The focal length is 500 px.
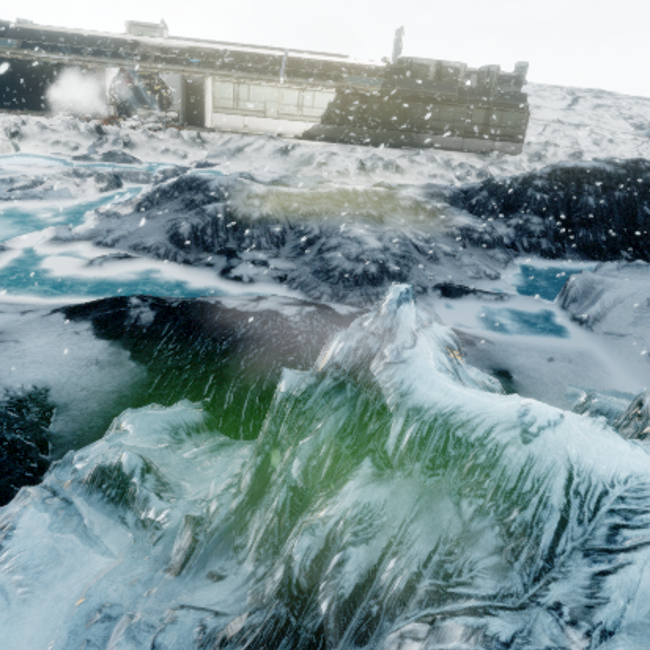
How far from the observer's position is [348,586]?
232cm

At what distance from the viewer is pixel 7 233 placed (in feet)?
45.7

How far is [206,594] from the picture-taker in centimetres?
321

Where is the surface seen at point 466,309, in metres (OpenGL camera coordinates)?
(3.30, 0.44, -11.63)

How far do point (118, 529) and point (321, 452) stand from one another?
8.35ft

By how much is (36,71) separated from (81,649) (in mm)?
31095

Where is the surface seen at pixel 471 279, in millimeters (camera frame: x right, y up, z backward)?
(3813, 1267, -12916)

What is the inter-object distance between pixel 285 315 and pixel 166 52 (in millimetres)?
26728

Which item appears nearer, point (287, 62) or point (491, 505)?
point (491, 505)

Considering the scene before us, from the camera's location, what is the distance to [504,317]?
11.5 m

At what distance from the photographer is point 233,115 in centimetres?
2725

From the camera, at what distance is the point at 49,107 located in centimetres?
2710

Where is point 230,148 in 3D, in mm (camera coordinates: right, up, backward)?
(-4768, 9039, -24623)

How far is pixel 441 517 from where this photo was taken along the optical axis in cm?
235

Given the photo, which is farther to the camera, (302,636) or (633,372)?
(633,372)

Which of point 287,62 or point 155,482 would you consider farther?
point 287,62

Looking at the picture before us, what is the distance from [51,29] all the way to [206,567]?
3449 centimetres

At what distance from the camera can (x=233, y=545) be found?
3360 millimetres

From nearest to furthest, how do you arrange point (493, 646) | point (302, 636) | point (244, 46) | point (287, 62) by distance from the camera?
point (493, 646), point (302, 636), point (287, 62), point (244, 46)

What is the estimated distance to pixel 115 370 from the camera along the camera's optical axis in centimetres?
740

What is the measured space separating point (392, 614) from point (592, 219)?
676 inches

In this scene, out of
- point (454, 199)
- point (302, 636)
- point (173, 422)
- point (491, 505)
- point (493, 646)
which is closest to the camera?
point (493, 646)

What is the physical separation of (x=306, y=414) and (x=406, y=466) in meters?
0.85
